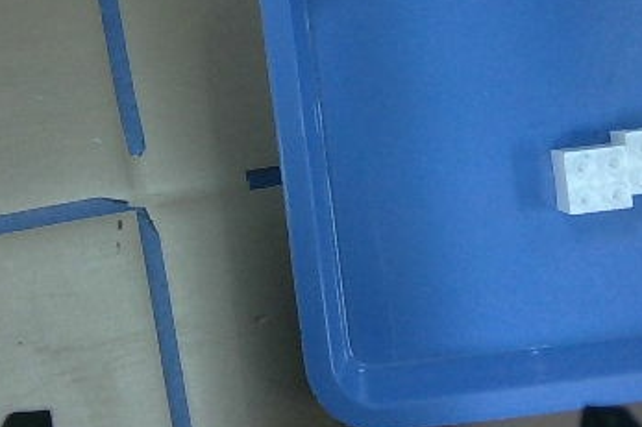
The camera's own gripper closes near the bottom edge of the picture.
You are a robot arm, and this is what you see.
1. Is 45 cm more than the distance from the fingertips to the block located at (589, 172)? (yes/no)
Yes.
